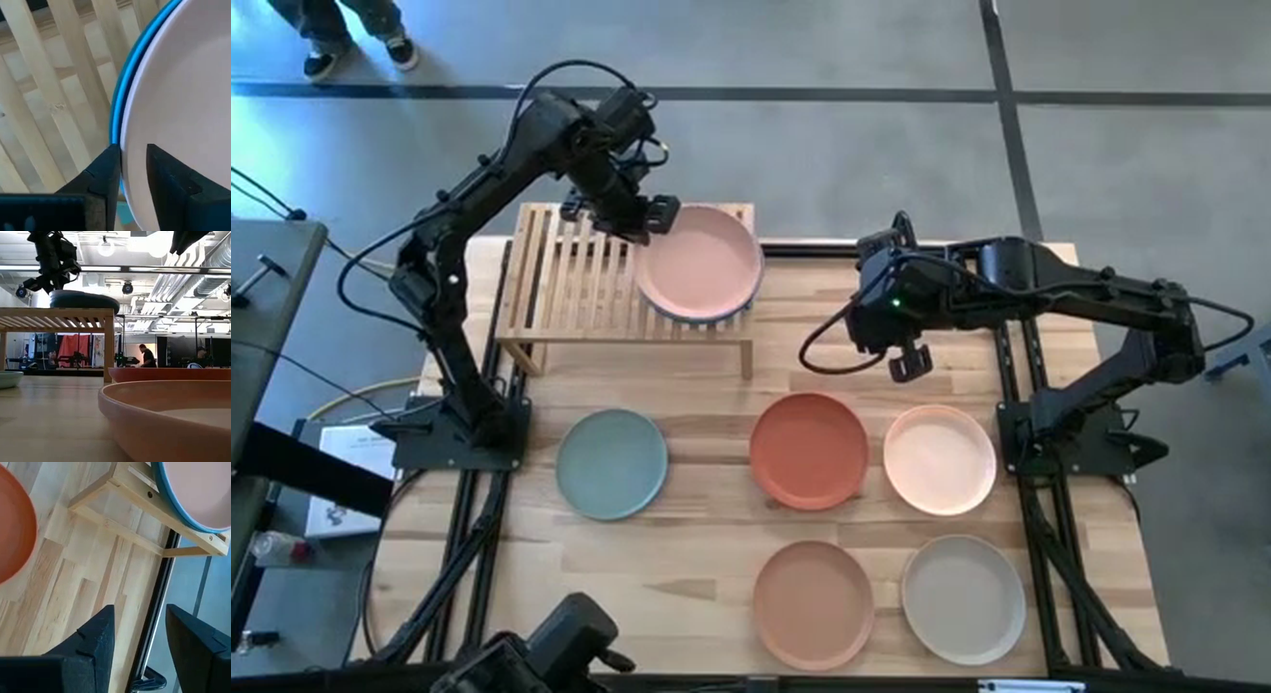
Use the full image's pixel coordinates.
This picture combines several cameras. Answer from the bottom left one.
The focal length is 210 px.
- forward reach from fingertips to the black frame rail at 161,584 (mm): 371
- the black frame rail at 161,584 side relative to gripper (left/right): right
